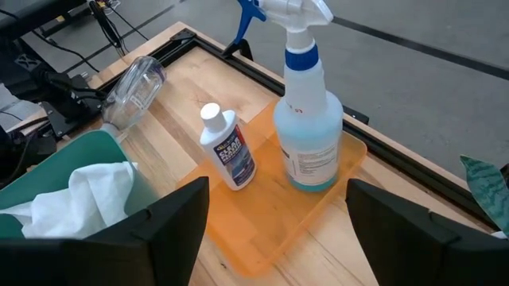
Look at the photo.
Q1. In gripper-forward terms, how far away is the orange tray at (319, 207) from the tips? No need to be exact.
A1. ~23 centimetres.

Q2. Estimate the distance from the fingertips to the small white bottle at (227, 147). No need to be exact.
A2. ~26 centimetres.

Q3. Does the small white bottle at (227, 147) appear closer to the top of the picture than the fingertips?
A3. Yes.

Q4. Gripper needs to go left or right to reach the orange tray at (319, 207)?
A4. Right.

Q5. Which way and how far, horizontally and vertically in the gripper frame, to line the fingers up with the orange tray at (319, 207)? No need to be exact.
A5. Right by 9 centimetres, down by 17 centimetres.

